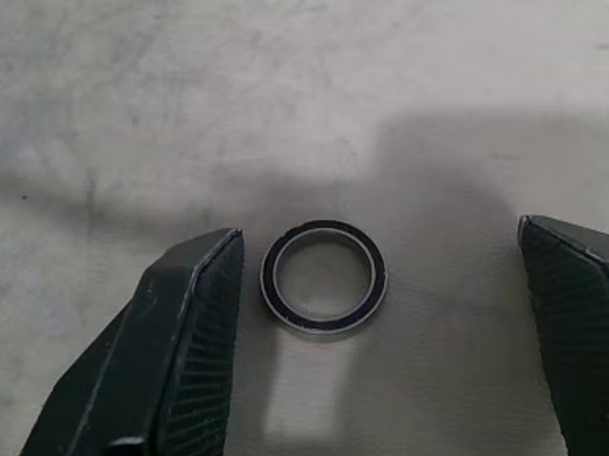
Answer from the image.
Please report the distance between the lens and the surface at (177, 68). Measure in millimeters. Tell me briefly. From the viewpoint of this photo, the surface at (177, 68) is 126 millimeters away.
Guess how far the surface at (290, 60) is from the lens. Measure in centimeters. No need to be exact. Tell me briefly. The distance from the camera to the surface at (290, 60) is 13 centimeters.
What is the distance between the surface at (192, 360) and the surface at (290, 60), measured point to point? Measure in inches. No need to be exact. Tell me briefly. The surface at (290, 60) lies at a distance from the surface at (192, 360) of about 3 inches.
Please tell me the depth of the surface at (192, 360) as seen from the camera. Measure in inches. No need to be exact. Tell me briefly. The camera is separated from the surface at (192, 360) by 3 inches.
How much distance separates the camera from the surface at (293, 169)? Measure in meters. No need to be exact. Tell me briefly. The distance from the camera to the surface at (293, 169) is 0.11 meters.
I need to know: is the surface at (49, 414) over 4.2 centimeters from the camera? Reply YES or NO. YES.
